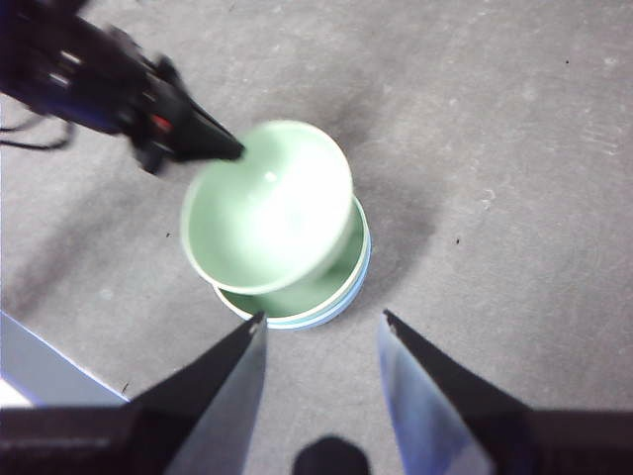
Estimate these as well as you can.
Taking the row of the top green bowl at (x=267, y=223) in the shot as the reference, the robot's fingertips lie below it.
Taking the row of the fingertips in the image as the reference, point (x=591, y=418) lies below it.
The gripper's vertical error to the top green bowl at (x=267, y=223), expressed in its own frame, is 4.8 centimeters down.
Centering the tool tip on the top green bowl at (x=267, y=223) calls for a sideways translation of 4.5 centimeters left.
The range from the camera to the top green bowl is 36.1 centimeters.
